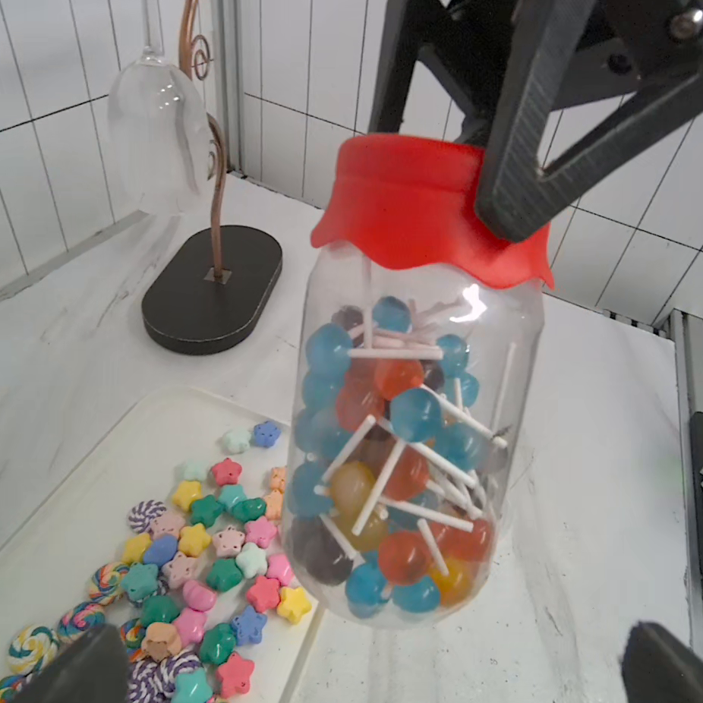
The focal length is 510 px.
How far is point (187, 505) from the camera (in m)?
0.395
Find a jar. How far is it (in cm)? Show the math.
Position in the image: (423, 303)
Edge pixels: (372, 624), (449, 143)
Span in pixels = sqrt((449 - 372)^2 + (624 - 143)^2) = 487 px
True span: about 12.3 cm
Distance from the camera = focal length * true span / span in pixels = 510 * 12.3 / 487 = 12.9 cm
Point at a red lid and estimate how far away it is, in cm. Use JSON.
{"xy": [402, 198], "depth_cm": 12.6}
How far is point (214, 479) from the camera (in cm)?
41.9
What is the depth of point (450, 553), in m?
0.143
